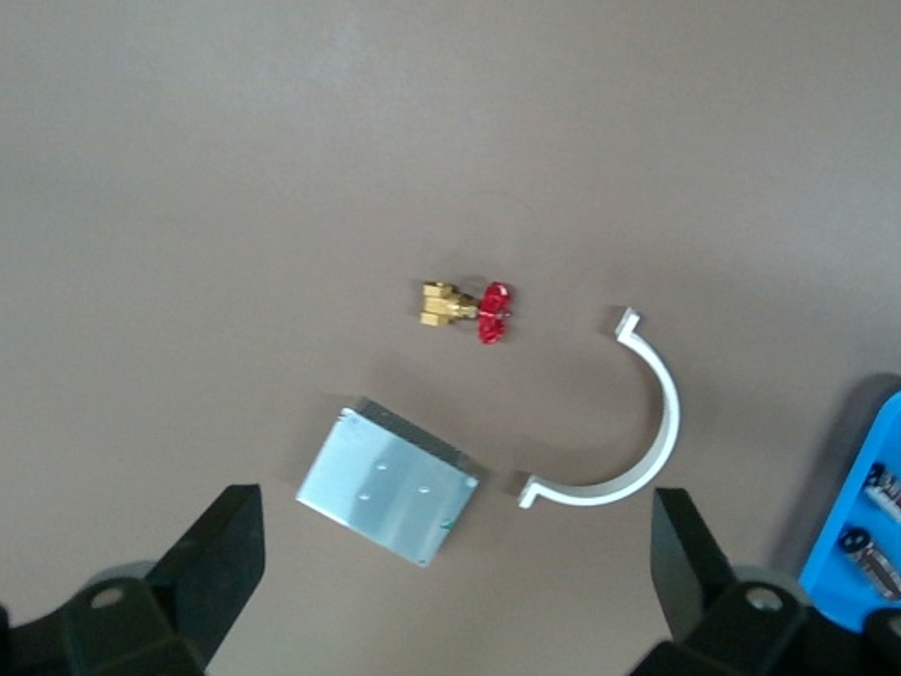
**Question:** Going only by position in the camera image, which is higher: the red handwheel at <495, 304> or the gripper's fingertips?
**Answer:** the red handwheel at <495, 304>

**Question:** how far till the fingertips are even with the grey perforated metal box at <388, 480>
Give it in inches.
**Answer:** 15.4 inches

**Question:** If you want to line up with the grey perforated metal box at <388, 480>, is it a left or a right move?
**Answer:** left

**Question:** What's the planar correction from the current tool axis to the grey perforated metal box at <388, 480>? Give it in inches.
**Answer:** 3.4 inches to the left and 5.9 inches down

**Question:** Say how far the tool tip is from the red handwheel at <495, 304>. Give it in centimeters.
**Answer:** 37.3 centimeters

